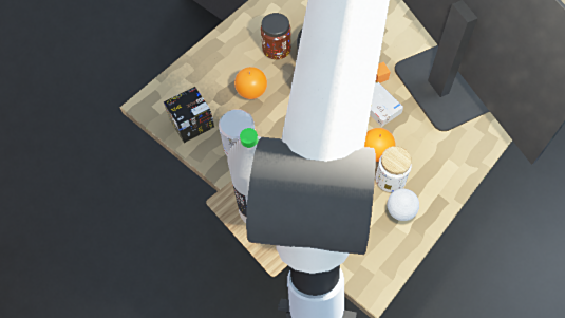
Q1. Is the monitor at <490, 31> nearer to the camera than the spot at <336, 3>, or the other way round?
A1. the spot at <336, 3>

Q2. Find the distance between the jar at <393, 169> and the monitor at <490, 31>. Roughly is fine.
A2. 34 cm

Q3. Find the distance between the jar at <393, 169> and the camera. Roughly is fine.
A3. 120 cm

